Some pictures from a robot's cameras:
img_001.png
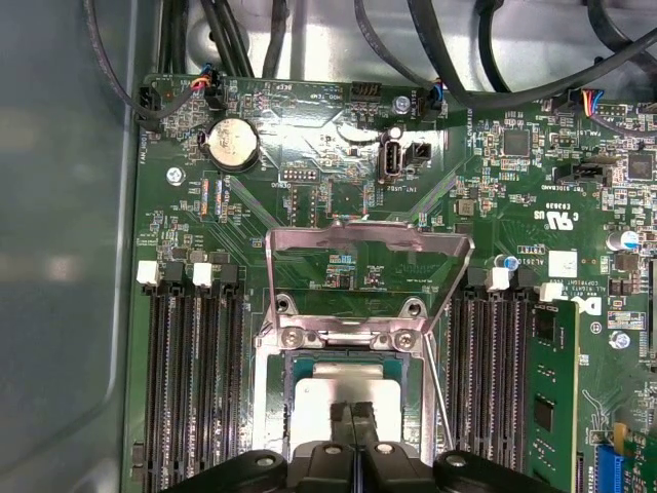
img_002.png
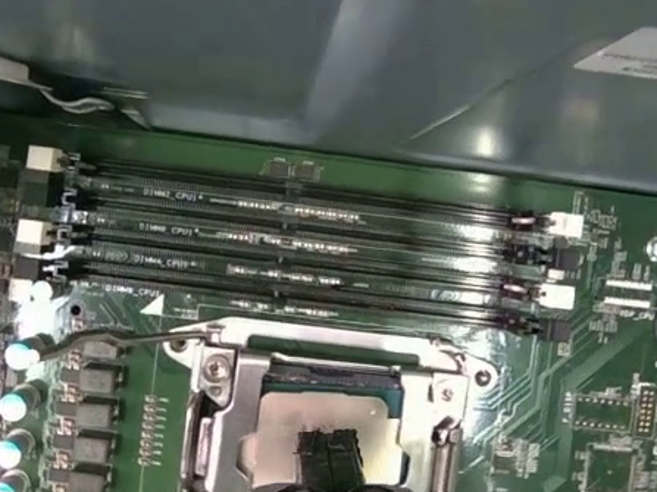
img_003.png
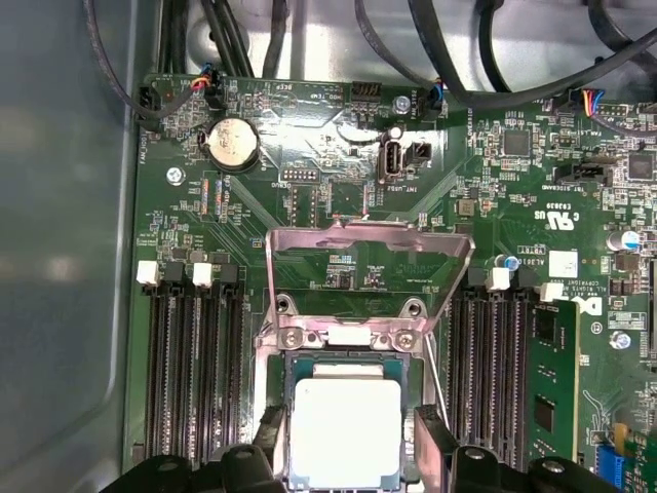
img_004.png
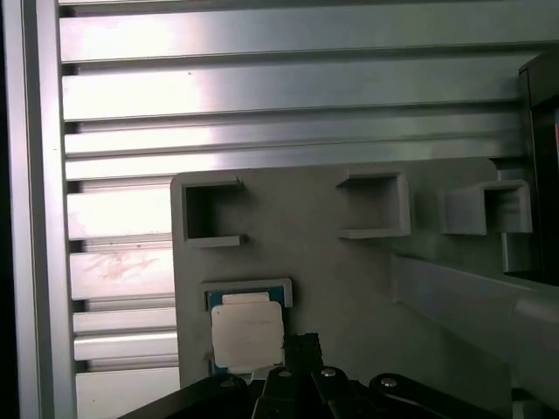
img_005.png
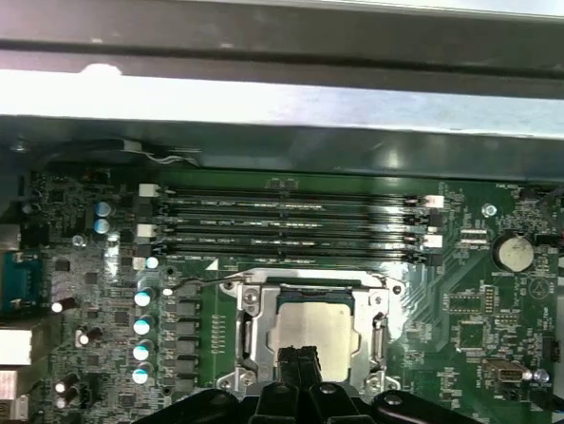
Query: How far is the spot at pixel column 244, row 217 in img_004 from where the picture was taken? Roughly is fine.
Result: 23 cm.
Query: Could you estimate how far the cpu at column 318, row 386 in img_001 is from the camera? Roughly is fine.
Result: 16 cm.
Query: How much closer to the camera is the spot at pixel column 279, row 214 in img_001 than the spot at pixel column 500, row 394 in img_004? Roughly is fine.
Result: 6 cm.
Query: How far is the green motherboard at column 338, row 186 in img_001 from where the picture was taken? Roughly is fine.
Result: 17 cm.
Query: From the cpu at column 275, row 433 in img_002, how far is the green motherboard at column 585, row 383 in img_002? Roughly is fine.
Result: 10 cm.
